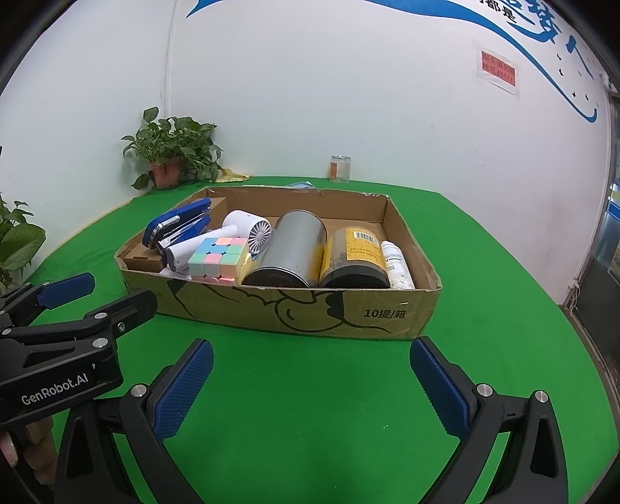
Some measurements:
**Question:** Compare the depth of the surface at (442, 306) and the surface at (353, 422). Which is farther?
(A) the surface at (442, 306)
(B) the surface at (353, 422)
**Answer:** A

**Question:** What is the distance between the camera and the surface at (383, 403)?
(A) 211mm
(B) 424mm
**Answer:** A

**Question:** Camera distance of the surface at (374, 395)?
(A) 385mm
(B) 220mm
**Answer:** B

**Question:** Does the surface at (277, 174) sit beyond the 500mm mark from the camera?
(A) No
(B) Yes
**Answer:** B

